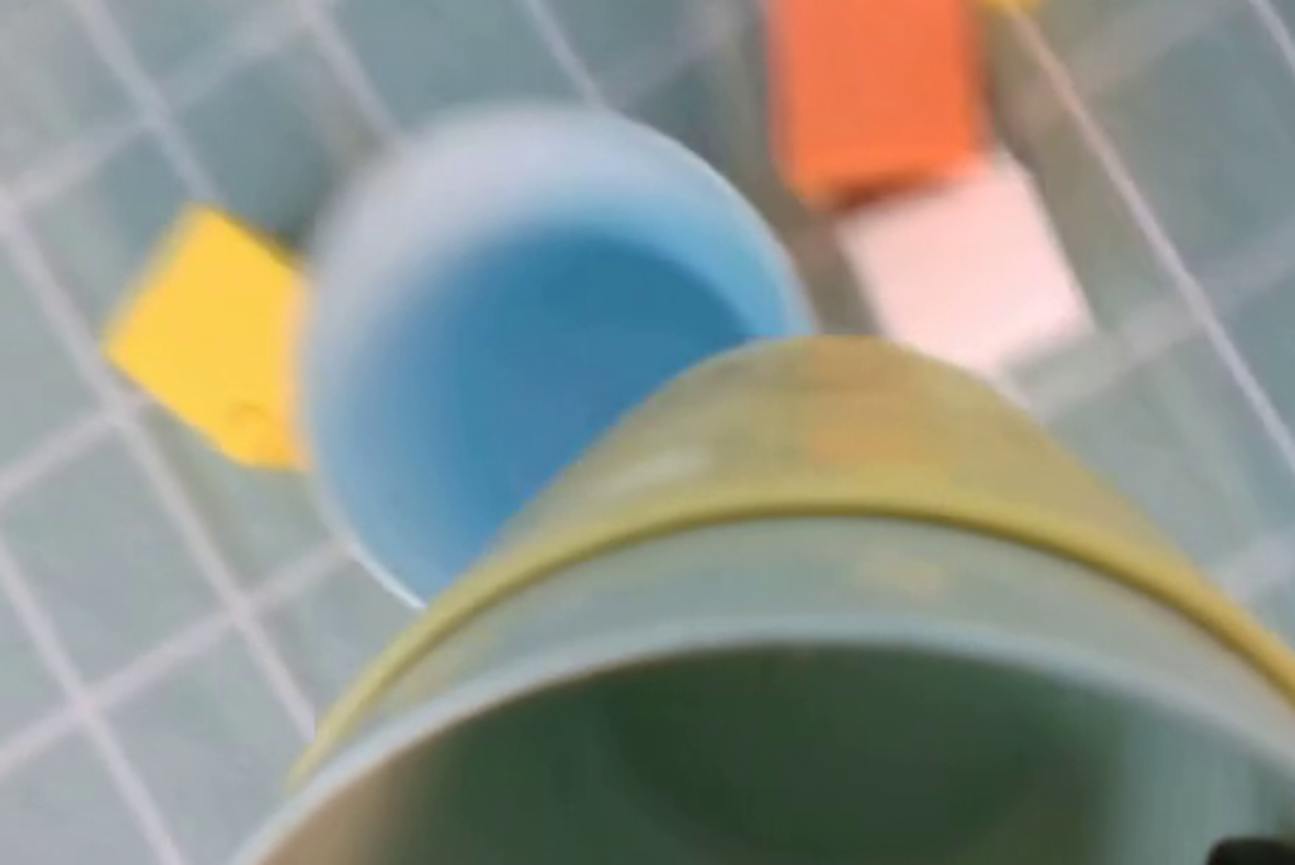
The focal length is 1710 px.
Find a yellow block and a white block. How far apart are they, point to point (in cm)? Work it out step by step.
Yellow block: pixel (208, 327), depth ~ 31.7 cm
White block: pixel (956, 259), depth ~ 31.4 cm
Gap in the image plane ~ 13.8 cm
Depth gap = 31.7 - 31.4 = 0.3 cm
Straight-line distance = sqrt(gap in the image plane**2 + depth gap**2) = sqrt(13.8**2 + 0.3**2) = 13.8 cm
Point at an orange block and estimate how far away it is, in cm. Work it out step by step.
Pixel: (868, 38)
Opposite edges: (771, 82), (980, 67)
Size in the image = sqrt((980 - 771)**2 + (82 - 67)**2) = 210 px
Real size ~ 3.7 cm
Depth = focal length * real size / size in the image = 1710 * 3.7 / 210 = 30.1 cm
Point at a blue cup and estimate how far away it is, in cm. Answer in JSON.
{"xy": [542, 259], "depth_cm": 31.0}
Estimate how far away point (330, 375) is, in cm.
25.5
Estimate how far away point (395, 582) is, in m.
0.25
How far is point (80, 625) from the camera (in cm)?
35.9
